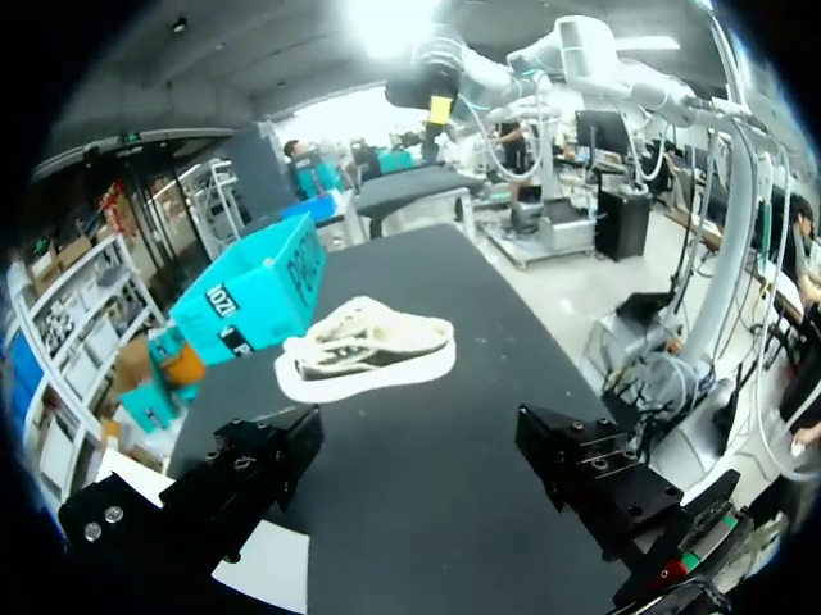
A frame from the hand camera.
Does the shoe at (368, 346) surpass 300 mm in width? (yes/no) no
